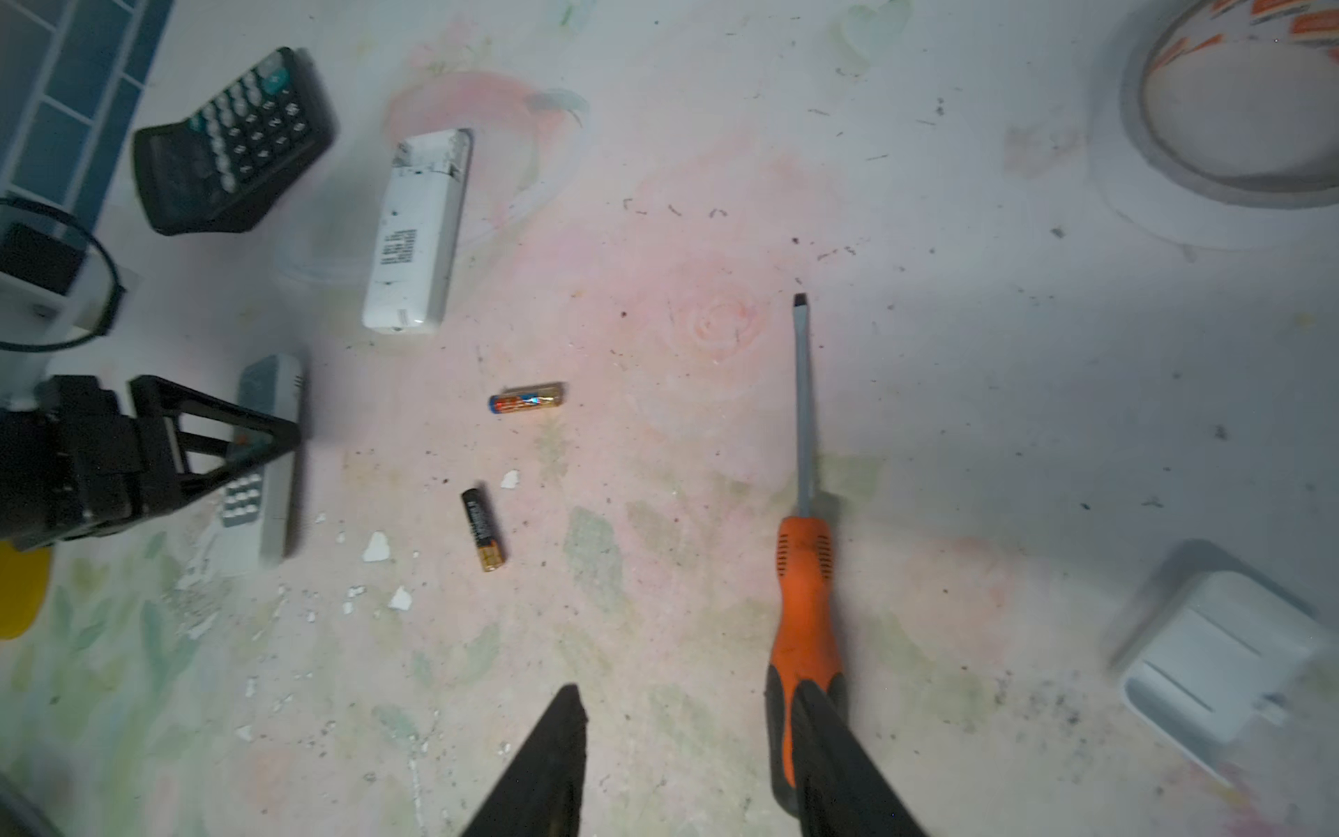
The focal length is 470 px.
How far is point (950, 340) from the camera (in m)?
0.20
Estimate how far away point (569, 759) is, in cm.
7.9
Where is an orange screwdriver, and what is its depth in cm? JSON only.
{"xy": [805, 602], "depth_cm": 18.5}
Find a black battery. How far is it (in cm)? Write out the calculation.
Position in the image: (483, 540)
Opposite edges: (471, 488), (496, 568)
Span in pixels = sqrt((496 - 471)^2 + (568 - 488)^2) = 84 px
True span: about 4.4 cm
Distance = focal length * true span / span in pixels = 470 * 4.4 / 84 = 24.6 cm
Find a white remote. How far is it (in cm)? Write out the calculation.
Position in the image: (418, 230)
Opposite edges: (399, 333), (436, 131)
Span in pixels = sqrt((436 - 399)^2 + (333 - 131)^2) = 205 px
True span: about 13.3 cm
Distance = focal length * true span / span in pixels = 470 * 13.3 / 205 = 30.5 cm
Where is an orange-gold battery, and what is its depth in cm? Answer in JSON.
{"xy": [528, 400], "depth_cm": 25.8}
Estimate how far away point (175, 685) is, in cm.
32.6
